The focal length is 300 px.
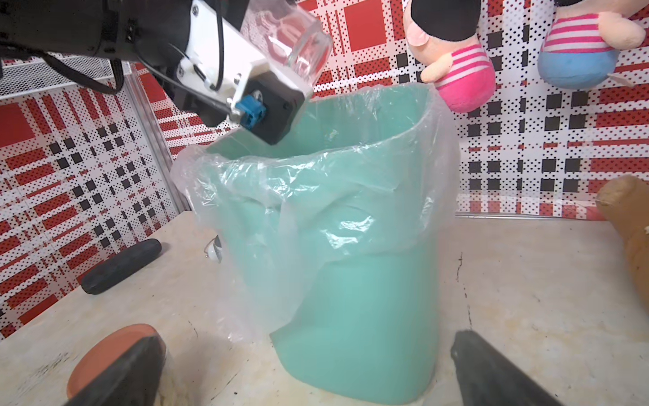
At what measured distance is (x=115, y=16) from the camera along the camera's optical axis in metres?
0.158

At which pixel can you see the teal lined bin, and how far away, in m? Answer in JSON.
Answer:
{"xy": [359, 320], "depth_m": 0.259}

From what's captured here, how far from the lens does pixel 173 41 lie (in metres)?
0.183

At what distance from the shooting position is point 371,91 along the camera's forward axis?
0.364 metres

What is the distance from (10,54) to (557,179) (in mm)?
680

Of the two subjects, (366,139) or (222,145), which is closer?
(222,145)

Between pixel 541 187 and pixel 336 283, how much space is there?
48.8cm

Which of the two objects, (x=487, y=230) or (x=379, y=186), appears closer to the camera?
(x=379, y=186)

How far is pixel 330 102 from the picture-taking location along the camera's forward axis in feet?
1.283

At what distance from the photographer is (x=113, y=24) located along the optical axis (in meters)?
0.160

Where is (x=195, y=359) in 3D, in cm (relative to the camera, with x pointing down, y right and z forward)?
(20.0, -17.8, 41.1)

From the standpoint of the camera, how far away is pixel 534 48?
18.42 inches

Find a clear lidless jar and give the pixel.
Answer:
[290, 39]

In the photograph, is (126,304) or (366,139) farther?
(126,304)

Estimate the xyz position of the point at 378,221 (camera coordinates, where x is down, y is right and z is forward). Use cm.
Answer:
(1.1, 3.6, 20.8)

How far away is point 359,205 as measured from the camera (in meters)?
0.202

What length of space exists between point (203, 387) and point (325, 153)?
0.340 m

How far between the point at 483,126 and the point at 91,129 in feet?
2.869

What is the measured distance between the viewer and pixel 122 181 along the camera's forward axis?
0.780 meters
